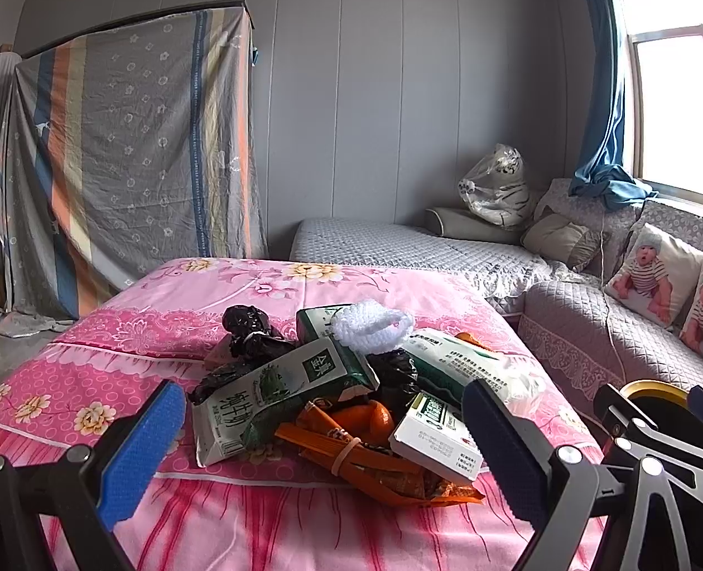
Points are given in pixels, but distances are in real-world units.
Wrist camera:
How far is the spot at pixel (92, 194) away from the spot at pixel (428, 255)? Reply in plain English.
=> 1.67 m
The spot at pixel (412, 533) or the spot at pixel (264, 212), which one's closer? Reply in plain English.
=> The spot at pixel (412, 533) is in front.
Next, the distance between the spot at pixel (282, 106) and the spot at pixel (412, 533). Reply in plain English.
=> Roughly 2.09 m.
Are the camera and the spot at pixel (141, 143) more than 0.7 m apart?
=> Yes.
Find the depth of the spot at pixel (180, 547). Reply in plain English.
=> Roughly 0.16 m.
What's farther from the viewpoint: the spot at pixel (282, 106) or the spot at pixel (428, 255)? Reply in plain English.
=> The spot at pixel (282, 106), by depth.
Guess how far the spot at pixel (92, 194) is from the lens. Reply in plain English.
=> I'd say 1.32 m.
